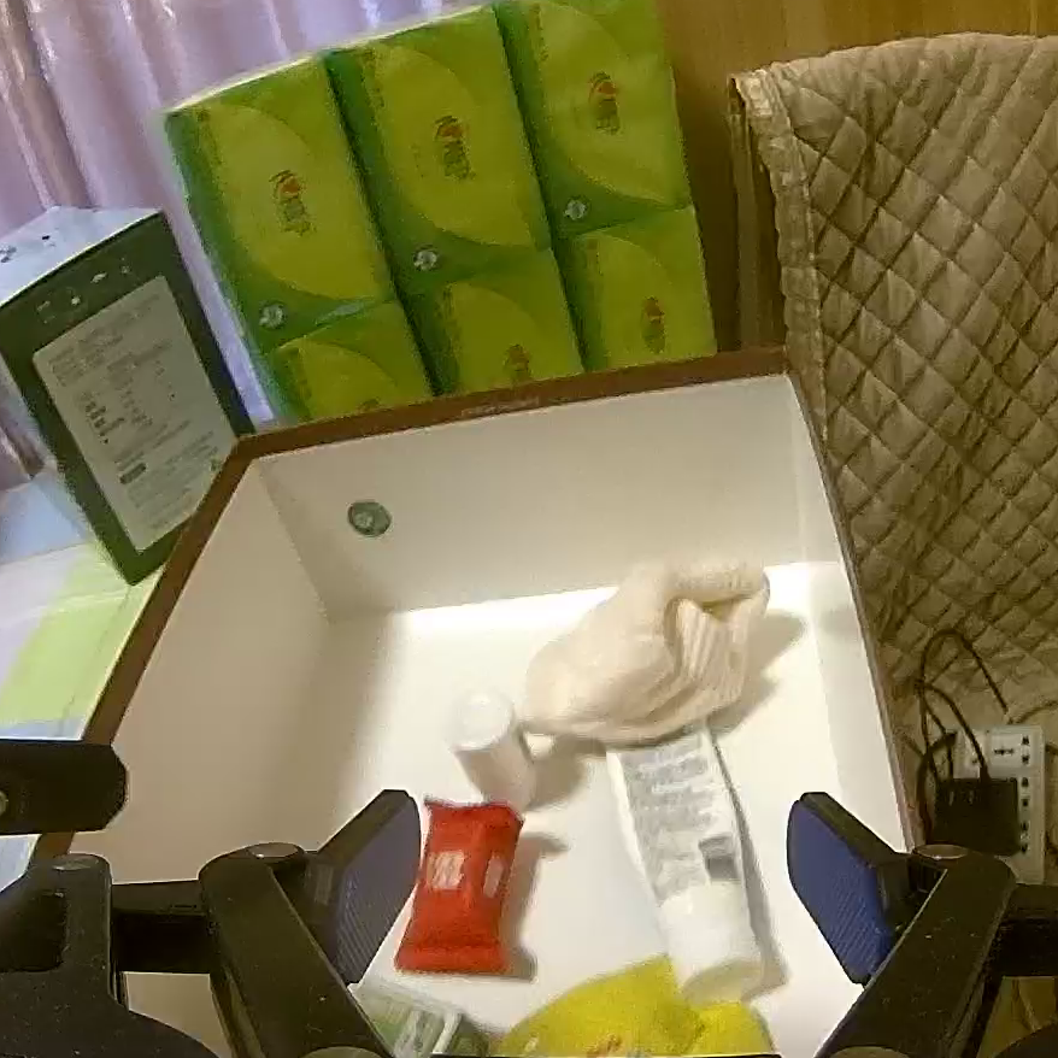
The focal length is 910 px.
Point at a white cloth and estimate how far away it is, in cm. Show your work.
Location: (656, 660)
Opposite edges: (644, 566), (644, 741)
Apparent size = 741 − 566 = 175 px
Actual size ≈ 6.7 cm
Depth = focal length × actual size ÷ apparent size = 910 × 6.7 ÷ 175 = 34.8 cm
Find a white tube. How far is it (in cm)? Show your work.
Location: (676, 801)
Opposite edges: (647, 880), (743, 856)
Apparent size = √((743 − 647)² + (880 − 856)²) = 99 px
Actual size ≈ 3.4 cm
Depth = focal length × actual size ÷ apparent size = 910 × 3.4 ÷ 99 = 31.3 cm
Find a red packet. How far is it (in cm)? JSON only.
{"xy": [469, 840], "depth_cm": 31.5}
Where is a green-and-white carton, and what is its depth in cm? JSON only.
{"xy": [582, 40], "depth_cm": 38.1}
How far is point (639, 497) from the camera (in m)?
0.398
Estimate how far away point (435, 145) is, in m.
0.389
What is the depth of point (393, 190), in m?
0.396
